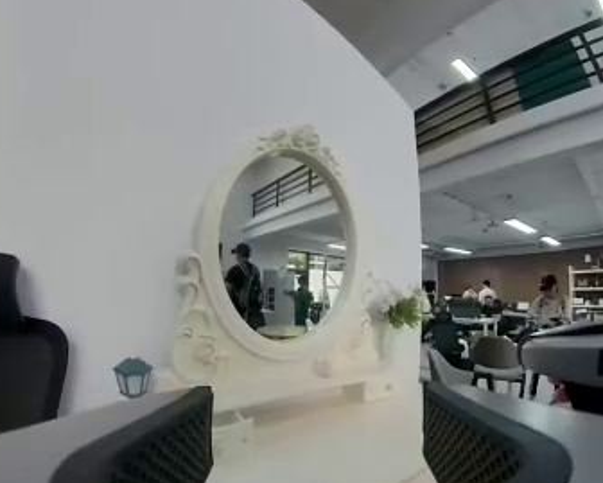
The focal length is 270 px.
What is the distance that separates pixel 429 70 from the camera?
3.82m

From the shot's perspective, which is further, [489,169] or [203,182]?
[489,169]

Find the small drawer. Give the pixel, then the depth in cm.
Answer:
[232, 424], 47.0 cm

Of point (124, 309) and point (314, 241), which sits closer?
point (124, 309)

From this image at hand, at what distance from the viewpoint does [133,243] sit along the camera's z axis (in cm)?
61.7

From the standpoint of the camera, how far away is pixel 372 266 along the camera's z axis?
3.242 feet

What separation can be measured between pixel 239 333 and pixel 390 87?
1.40m

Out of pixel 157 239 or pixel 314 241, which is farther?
pixel 314 241

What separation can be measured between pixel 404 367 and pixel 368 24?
14.794 ft

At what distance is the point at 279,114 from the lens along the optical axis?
87.3cm

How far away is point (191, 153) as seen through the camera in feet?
2.33

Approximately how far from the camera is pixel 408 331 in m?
1.03

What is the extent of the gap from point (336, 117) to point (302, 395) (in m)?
0.99

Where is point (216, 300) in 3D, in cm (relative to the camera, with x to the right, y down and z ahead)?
(-21.4, 14.7, 65.5)

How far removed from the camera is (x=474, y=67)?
3419mm

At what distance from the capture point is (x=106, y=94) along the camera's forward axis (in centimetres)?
61.0

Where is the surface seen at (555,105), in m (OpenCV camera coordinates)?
(2.482, -1.384, 1.882)

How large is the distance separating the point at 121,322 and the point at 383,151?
1.15 meters
